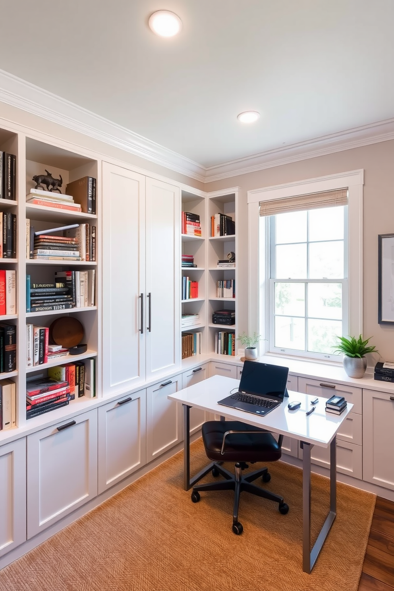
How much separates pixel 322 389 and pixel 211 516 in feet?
4.13

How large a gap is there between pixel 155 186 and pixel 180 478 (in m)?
2.44

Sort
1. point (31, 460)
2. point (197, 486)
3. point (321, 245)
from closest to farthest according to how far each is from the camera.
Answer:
point (31, 460)
point (197, 486)
point (321, 245)

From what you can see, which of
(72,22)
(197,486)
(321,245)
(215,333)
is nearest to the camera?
(72,22)

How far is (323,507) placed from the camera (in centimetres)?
223

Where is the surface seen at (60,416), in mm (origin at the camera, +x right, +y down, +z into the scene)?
(-867, 768, 2016)

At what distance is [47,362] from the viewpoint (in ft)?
6.79

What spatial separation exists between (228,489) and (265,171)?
9.23ft

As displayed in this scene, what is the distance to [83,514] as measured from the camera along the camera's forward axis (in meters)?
2.18

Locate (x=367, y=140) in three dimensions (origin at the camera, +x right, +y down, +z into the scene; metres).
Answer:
(1.38, -1.26, 2.57)

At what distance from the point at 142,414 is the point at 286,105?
8.41 feet

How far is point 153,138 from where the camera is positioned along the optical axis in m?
2.65

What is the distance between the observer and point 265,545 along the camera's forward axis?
190 cm

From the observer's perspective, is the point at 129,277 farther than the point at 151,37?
Yes

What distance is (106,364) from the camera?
92.8 inches

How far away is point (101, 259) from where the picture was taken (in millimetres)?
2312

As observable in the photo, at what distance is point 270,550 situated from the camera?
1.87 metres

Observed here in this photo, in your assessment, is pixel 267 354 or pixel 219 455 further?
pixel 267 354

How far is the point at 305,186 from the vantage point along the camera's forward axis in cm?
290

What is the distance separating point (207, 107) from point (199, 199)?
126 centimetres

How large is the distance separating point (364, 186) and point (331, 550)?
8.51ft

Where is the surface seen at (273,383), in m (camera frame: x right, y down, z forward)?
(0.55, 0.63, 2.27)

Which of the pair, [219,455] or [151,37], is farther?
[219,455]
